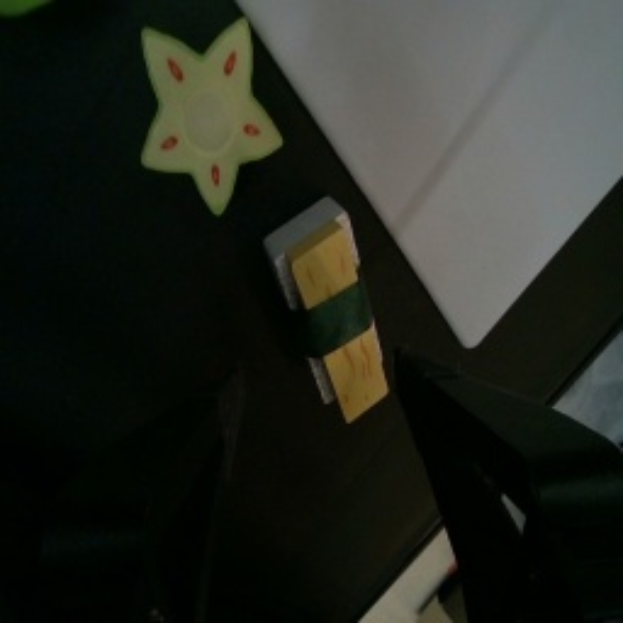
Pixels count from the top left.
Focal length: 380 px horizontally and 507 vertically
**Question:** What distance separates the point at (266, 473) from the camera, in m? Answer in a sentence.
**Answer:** The range from the camera to the point at (266, 473) is 0.225 meters.

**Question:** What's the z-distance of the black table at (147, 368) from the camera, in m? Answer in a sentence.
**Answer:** The distance from the camera to the black table at (147, 368) is 0.180 meters.

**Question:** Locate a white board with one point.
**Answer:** (485, 149)

